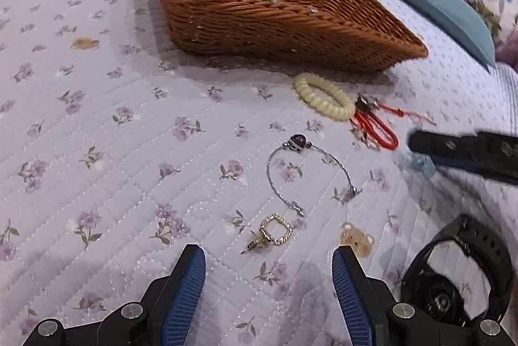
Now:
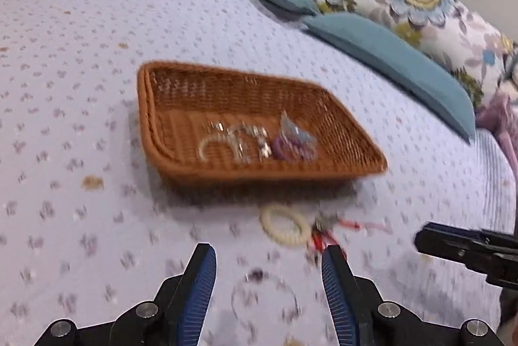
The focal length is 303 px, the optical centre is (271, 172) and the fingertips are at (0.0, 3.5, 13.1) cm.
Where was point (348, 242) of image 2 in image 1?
[393, 125]
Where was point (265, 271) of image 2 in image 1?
[307, 139]
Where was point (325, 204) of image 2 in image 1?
[363, 88]
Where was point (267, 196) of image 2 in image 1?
[299, 69]
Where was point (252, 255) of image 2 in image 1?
[289, 122]
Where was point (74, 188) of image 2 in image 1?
[63, 49]
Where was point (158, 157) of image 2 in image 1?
out of view
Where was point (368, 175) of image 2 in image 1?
[407, 58]
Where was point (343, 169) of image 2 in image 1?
[385, 39]
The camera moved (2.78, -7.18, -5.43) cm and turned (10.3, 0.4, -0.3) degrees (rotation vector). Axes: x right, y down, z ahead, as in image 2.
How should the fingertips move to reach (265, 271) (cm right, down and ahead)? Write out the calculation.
In image 1: (307, 139)
Lens distortion: small
Without the rotation = (307, 139) rotated by (-10.3, -0.4, 0.3) degrees = (305, 194)
Parallax in y = 194 - 271 = -77 px
Pixels from centre = 194 - 172 = 22 px
Depth = (focal length * move down - pixels from centre * move ahead) / parallax = (303 * (-7.18) - 22 * (-5.43)) / (-77) = (-2175.54 - (-119.46)) / (-77) = -2056.08 / (-77) = 26.7 cm
Right of the camera: about -0.5 cm
Down from the camera: about 9.0 cm
From the fingertips = (right, down, depth) - fingertips = (-0.5, 9.0, 26.7) - (0.0, 3.5, 13.1) = (-0.5, 5.5, 13.6) cm
Between the fingers? no
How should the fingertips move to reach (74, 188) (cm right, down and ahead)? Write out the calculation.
In image 1: (63, 49)
Lens distortion: too large to triangulate
Depth: about 23.1 cm
Right of the camera: about -17.7 cm
Down from the camera: about 1.5 cm
From the fingertips = (right, down, depth) - fingertips = (-17.7, 1.5, 23.1) - (0.0, 3.5, 13.1) = (-17.7, -2.0, 10.0) cm
Between the fingers? no
